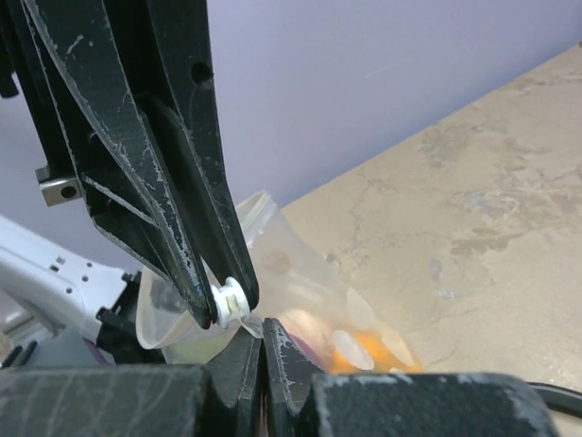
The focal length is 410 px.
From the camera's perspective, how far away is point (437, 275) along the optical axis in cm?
45.8

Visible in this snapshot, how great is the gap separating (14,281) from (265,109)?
0.424 meters

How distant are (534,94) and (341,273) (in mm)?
428

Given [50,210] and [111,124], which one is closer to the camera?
[111,124]

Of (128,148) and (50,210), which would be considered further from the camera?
(50,210)

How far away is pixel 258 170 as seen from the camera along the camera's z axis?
69.6 cm

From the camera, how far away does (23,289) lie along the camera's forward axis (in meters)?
0.387

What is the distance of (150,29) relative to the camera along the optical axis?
4.99 inches

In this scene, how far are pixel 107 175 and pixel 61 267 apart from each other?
0.292 m

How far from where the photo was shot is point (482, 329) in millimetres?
388

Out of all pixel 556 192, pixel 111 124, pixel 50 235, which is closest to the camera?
pixel 111 124

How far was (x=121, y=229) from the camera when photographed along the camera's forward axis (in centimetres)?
16.3

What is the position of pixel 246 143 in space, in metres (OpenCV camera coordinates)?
(-0.074, -0.123, 0.670)

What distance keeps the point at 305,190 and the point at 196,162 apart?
60.6 cm

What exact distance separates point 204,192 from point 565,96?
667mm

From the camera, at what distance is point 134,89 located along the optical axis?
130 mm

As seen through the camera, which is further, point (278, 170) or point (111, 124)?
point (278, 170)

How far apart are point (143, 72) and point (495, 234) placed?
1.451ft

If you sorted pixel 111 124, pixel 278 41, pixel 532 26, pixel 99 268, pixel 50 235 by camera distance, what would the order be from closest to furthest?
1. pixel 111 124
2. pixel 99 268
3. pixel 278 41
4. pixel 50 235
5. pixel 532 26

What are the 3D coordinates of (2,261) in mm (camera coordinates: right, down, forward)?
(-277, 41, 374)

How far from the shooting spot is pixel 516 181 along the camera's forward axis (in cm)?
52.0

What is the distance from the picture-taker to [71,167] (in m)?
0.168

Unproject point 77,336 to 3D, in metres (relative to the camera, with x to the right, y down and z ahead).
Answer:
(-0.356, 0.195, 0.656)
